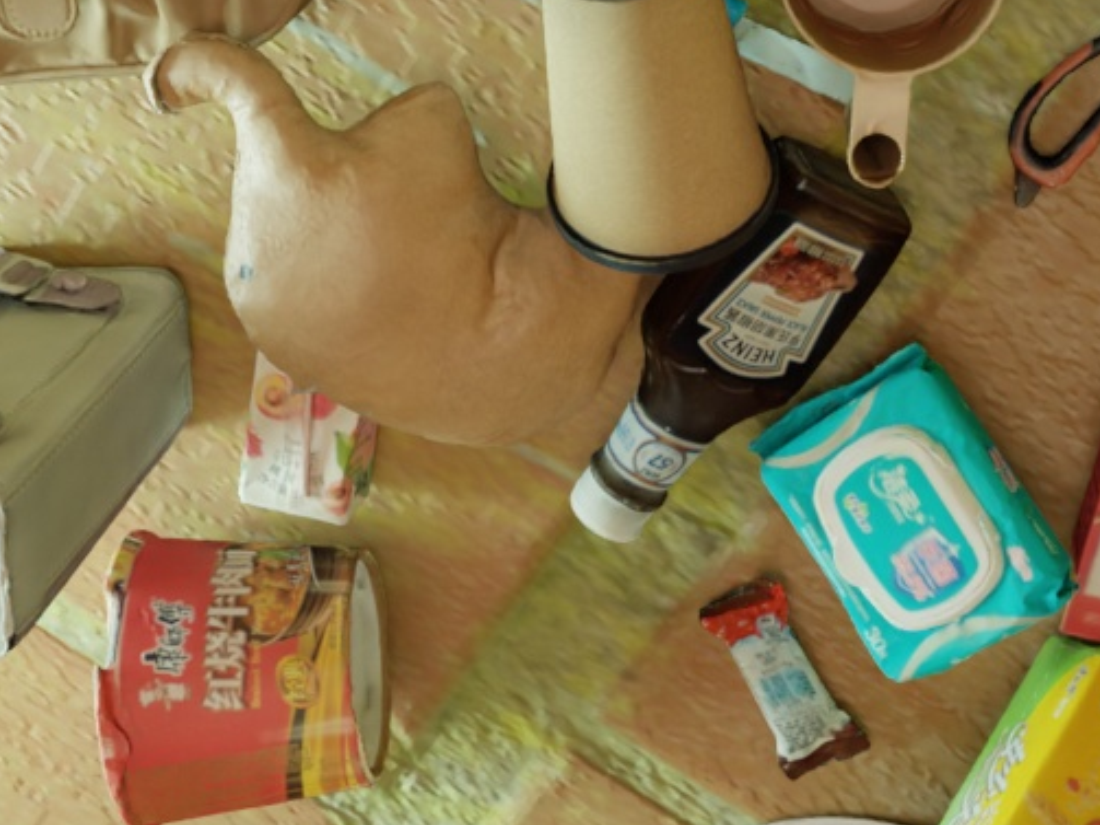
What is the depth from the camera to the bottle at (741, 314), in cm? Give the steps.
Opposite edges: (854, 179), (586, 526)
Physical size across the line of sight ≈ 18.9 cm
Size in the image = √((854 - 586)² + (526 - 179)²) = 438 px
Focal length ≈ 2010 px
Depth = focal length × physical size / size in the image = 2010 × 18.9 / 438 = 86.7 cm
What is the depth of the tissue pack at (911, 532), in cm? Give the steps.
Opposite edges: (830, 389), (990, 645)
Physical size across the line of sight ≈ 13.1 cm
Size in the image = √((990 - 830)² + (645 - 389)²) = 302 px
Depth = focal length × physical size / size in the image = 2010 × 13.1 / 302 = 87.2 cm
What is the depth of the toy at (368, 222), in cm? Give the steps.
Opposite edges: (170, 46), (591, 452)
Physical size across the line of sight ≈ 23.8 cm
Size in the image = √((591 - 170)² + (452 - 46)²) = 585 px
Depth = focal length × physical size / size in the image = 2010 × 23.8 / 585 = 81.8 cm
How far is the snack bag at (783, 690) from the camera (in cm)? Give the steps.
Opposite edges: (734, 586), (831, 762)
Physical size across the line of sight ≈ 9.4 cm
Size in the image = √((831 - 734)² + (762 - 586)²) = 201 px
Depth = focal length × physical size / size in the image = 2010 × 9.4 / 201 = 94.0 cm
